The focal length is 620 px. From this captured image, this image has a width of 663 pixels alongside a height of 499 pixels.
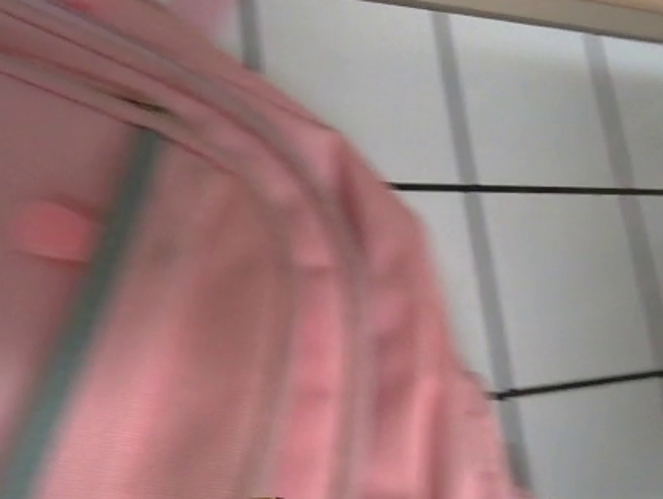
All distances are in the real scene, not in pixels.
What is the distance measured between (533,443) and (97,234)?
0.653ft

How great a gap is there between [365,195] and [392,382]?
0.065 m

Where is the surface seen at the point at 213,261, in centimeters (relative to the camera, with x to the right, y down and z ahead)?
(-3.8, 0.4, 20.9)

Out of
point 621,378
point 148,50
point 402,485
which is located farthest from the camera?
point 621,378

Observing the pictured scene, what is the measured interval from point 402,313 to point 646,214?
0.679 ft

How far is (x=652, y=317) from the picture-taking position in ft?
1.016

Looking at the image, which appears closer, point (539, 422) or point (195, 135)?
point (195, 135)

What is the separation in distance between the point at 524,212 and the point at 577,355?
7.5 centimetres

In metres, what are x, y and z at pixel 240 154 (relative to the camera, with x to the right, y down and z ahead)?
(-0.030, -0.032, 0.218)

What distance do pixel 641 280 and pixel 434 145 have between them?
0.133 m

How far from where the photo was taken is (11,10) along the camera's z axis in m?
0.210

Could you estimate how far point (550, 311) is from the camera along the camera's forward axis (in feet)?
0.958

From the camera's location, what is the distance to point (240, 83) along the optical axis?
9.26 inches

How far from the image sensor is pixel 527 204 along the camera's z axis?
30.7 centimetres

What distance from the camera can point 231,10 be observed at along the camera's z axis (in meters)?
0.290

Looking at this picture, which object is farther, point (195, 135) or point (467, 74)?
point (467, 74)

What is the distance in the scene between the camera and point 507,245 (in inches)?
11.64

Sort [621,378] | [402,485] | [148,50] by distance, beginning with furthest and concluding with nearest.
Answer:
[621,378]
[148,50]
[402,485]

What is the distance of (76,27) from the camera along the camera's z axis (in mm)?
214

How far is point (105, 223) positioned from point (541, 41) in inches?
10.14

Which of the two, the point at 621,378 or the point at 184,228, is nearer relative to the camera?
the point at 184,228

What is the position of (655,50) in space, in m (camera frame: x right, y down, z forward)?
(0.198, -0.121, 0.372)

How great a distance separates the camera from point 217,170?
219mm
